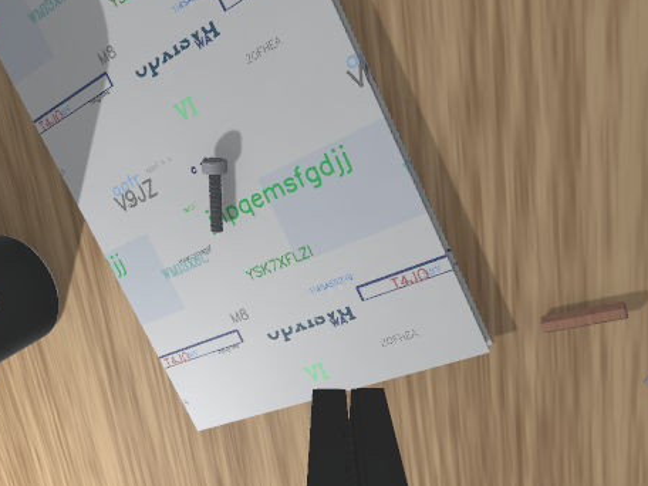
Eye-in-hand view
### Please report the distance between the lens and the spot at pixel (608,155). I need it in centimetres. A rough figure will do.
26 cm

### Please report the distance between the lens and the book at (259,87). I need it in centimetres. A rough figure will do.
30 cm

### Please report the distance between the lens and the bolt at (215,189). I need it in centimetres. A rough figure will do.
31 cm

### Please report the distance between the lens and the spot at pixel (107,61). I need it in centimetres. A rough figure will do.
32 cm

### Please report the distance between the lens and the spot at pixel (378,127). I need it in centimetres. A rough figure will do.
28 cm

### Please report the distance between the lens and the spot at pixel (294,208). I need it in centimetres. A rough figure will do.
31 cm

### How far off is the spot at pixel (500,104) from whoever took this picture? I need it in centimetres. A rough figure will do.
27 cm

